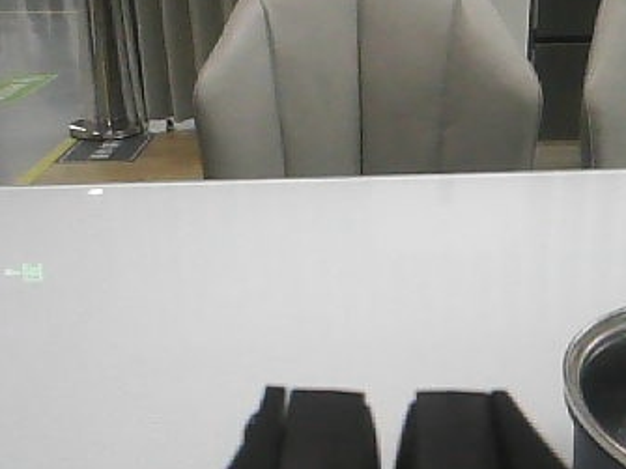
* **lens-to-point [598, 127] distance:** 121 cm
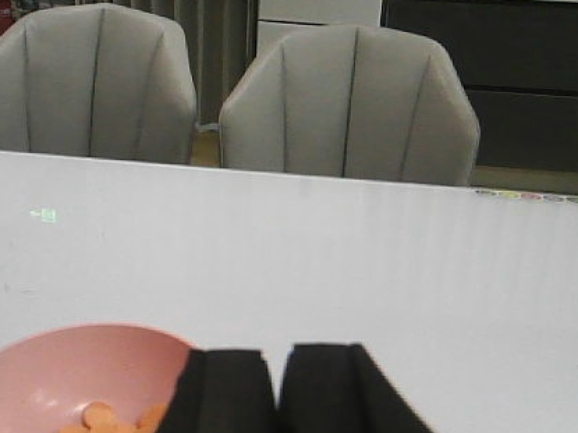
* **lens-to-point [553, 428] distance:** 45 cm
